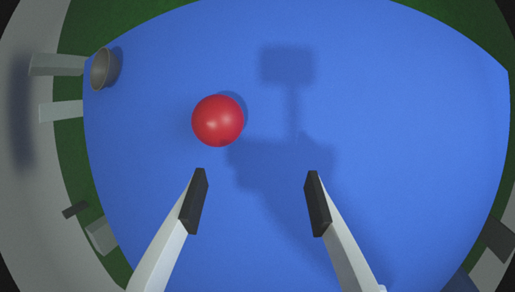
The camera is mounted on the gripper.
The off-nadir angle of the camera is 16°.
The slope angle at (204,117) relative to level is 10°.
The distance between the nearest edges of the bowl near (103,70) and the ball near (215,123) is 195 mm.
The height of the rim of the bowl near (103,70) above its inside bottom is 31 mm.
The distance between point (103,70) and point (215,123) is 304 mm.
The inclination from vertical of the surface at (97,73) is 25°.
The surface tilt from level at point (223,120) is 36°.
